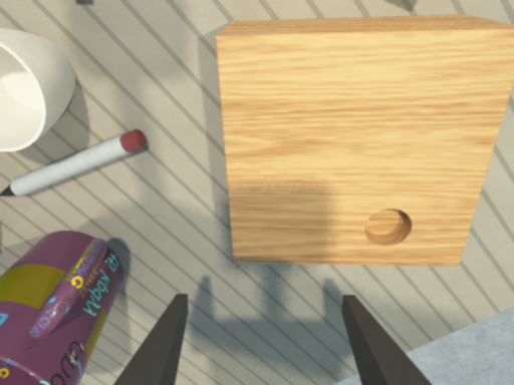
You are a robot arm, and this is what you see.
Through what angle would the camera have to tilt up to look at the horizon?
approx. 60 deg

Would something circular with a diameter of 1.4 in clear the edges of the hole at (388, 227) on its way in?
no

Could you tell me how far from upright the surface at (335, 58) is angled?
approx. 90 deg

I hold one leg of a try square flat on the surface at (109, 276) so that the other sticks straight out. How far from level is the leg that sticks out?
approx. 4 deg

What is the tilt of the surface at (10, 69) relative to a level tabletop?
approx. 0 deg

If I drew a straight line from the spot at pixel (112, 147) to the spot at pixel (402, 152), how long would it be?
approx. 5.9 in

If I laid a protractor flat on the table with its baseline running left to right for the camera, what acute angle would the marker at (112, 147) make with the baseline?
approx. 23 deg

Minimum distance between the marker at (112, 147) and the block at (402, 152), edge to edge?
approx. 2.1 in

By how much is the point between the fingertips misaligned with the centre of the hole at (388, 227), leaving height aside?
approx. 2.6 in

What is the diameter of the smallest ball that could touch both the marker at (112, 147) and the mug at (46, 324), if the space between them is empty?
approx. 1.2 in

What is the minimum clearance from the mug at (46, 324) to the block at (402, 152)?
approx. 2.9 in

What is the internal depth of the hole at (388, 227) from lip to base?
approx. 0.4 in

